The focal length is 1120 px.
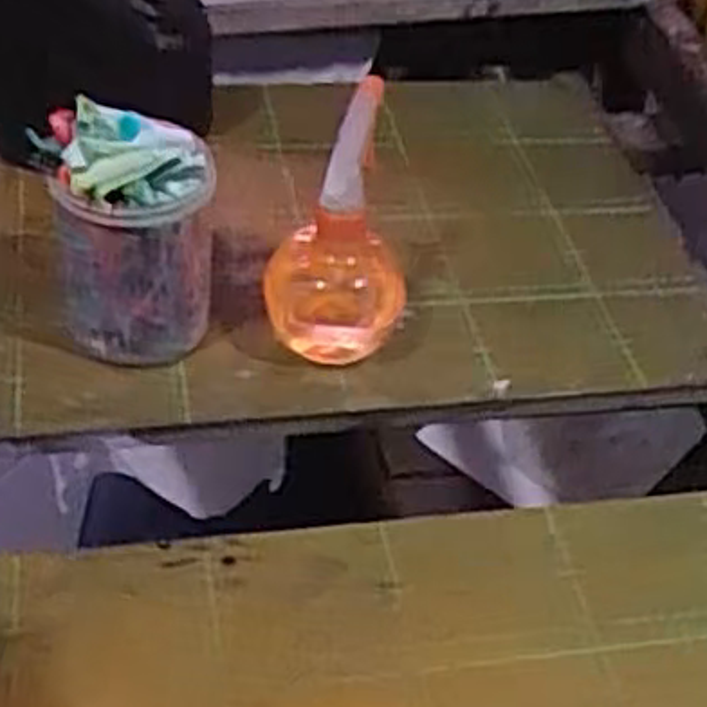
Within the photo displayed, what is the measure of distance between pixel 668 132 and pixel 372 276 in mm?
415

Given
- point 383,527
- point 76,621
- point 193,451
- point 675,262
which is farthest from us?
point 193,451

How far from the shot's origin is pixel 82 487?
1.436 meters

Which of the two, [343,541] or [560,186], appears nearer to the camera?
[343,541]

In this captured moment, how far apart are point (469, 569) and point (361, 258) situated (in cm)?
19.4

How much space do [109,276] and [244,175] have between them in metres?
0.258

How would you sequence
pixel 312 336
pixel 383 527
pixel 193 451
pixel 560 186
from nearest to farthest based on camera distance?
1. pixel 383 527
2. pixel 312 336
3. pixel 560 186
4. pixel 193 451

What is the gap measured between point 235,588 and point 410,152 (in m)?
0.413

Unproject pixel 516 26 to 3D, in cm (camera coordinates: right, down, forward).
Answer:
(14.9, -29.8, 103.4)

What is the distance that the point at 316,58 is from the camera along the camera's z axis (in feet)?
3.336

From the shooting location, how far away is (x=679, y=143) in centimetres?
100.0

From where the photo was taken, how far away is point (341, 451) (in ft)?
4.809

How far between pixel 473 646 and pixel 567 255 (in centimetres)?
37.0

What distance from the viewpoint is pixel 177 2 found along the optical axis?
0.820 metres

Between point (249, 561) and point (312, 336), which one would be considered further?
point (312, 336)

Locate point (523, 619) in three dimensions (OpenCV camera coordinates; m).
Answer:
(0.091, 0.143, 0.600)

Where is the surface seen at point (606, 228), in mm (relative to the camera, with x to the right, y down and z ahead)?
(199, -98, 888)

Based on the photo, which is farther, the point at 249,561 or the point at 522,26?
the point at 522,26

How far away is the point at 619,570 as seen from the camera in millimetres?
624

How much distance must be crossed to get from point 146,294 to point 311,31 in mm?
437

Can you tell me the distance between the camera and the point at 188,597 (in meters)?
0.591

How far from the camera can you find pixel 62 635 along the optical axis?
57.0 centimetres

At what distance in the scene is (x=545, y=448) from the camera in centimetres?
144.9
